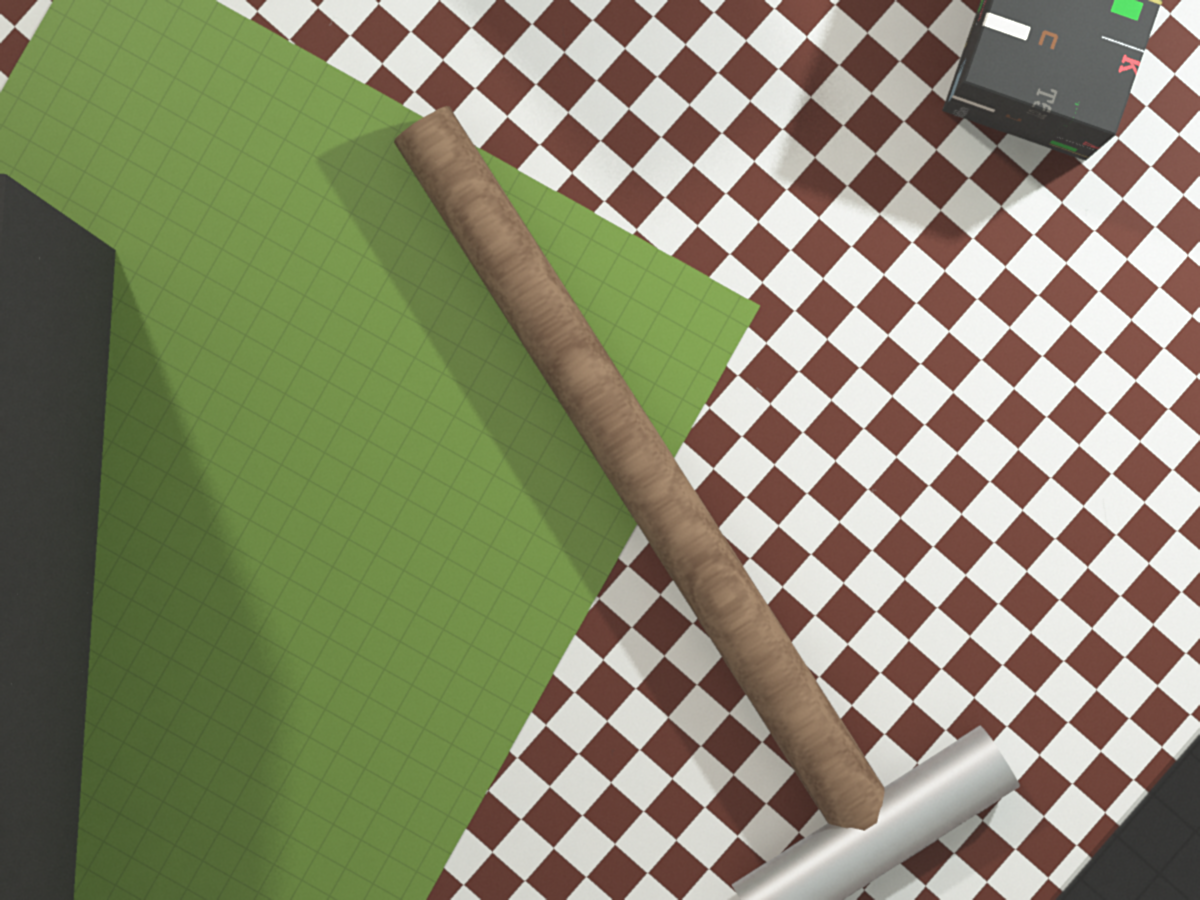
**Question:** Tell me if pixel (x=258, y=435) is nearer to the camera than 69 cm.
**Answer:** No.

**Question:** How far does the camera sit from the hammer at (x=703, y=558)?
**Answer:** 115.0 cm.

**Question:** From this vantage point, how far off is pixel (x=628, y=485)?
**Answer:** 115.3 cm.

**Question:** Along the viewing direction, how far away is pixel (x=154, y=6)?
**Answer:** 118.4 cm.

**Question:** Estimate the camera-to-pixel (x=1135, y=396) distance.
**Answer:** 117.9 cm.

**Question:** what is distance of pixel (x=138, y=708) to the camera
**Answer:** 117.3 cm.

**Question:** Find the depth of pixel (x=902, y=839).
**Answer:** 114.6 cm.

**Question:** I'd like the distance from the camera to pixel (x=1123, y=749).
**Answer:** 117.3 cm.

